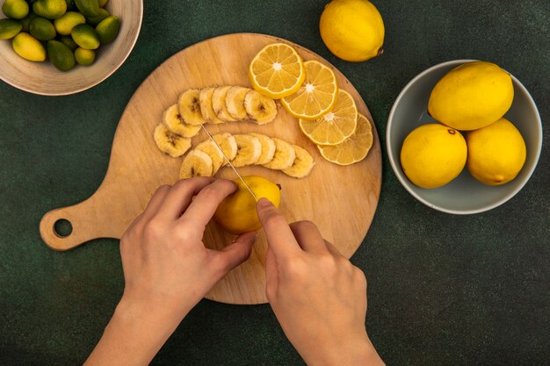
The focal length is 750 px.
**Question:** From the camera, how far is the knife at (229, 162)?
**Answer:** 75.8 cm

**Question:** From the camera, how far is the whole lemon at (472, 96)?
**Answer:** 69.9 cm

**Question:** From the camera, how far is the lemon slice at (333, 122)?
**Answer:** 77.2 cm

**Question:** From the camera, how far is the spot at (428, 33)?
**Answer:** 81.4 cm

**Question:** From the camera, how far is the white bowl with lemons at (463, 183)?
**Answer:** 77.5 cm

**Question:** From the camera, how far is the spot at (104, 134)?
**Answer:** 81.0 cm

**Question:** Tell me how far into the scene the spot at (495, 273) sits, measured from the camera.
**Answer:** 83.2 cm

